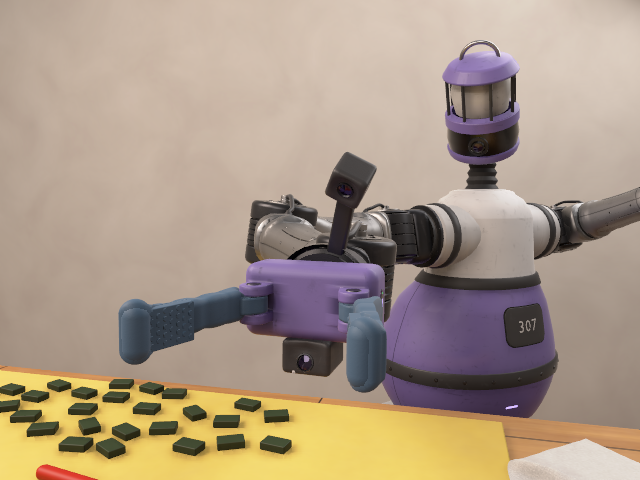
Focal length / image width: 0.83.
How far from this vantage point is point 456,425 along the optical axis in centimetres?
73.1

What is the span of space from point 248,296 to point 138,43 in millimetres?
2220

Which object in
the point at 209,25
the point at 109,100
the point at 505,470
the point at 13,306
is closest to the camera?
the point at 505,470

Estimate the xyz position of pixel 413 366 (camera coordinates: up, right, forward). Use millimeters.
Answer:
(-255, 188, 1075)

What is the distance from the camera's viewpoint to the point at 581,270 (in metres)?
1.89

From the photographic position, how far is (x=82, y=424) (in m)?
0.70

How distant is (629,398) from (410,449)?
1.60 metres

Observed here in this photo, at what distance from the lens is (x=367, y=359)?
0.22 m

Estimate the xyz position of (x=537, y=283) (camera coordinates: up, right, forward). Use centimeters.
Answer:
(-9.1, 45.6, 112.0)

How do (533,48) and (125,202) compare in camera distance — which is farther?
(125,202)

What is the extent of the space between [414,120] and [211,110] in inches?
32.44

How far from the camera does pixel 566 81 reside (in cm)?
185.5

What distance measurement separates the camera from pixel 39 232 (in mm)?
2440

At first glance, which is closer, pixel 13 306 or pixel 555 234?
pixel 555 234

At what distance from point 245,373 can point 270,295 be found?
199.2cm

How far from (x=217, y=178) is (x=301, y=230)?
66.87 inches

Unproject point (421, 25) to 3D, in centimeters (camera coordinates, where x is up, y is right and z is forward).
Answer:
(78.6, 37.2, 195.8)

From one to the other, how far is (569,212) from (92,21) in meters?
2.07

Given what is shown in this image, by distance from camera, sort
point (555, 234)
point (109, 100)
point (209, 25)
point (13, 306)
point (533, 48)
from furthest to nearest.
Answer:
point (13, 306) → point (109, 100) → point (209, 25) → point (533, 48) → point (555, 234)

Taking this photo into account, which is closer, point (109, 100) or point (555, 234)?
point (555, 234)

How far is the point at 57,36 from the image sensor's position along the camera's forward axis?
2.33 meters

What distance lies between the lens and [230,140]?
217.6 cm

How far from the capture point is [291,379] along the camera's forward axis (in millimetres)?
2195
